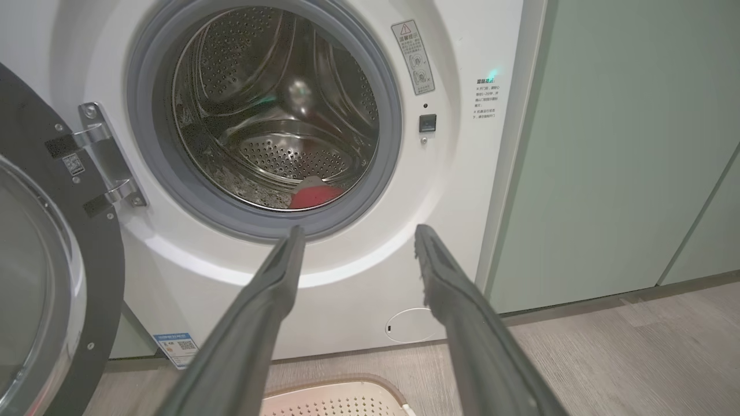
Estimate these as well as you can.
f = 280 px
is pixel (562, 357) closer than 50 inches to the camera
Yes.
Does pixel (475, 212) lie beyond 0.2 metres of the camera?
Yes.
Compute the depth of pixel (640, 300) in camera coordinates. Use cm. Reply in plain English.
The camera sees pixel (640, 300) at a depth of 67.4 centimetres.
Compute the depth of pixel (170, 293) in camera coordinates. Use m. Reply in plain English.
From the viewpoint of this photo, pixel (170, 293) is 0.453 metres away.
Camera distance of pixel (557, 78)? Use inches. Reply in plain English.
The camera sees pixel (557, 78) at a depth of 13.4 inches.
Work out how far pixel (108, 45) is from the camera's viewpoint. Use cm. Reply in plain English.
The camera sees pixel (108, 45) at a depth of 28.8 centimetres.
